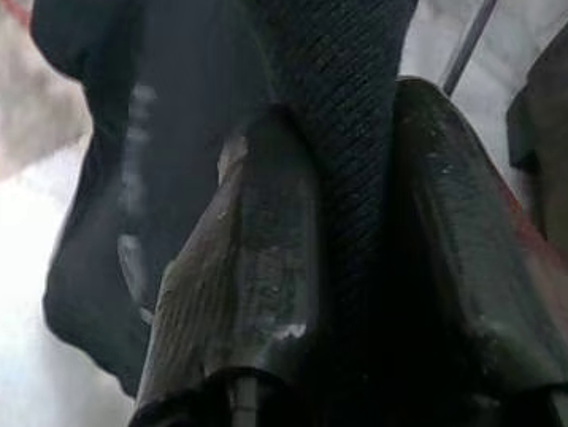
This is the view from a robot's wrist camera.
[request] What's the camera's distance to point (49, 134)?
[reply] roughly 31.9 in
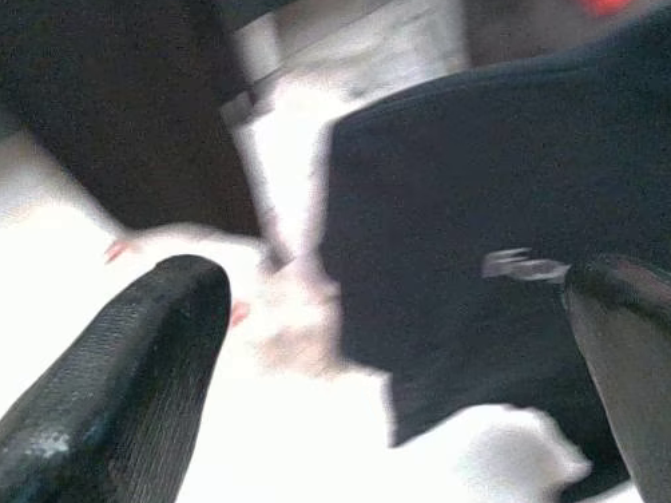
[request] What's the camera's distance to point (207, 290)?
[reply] roughly 3.5 in
